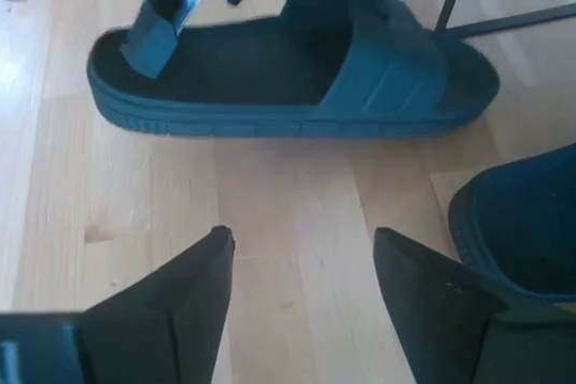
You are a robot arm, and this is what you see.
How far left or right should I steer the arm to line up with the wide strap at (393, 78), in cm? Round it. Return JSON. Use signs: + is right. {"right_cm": 5}
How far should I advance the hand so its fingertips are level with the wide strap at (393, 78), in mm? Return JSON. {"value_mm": 91}
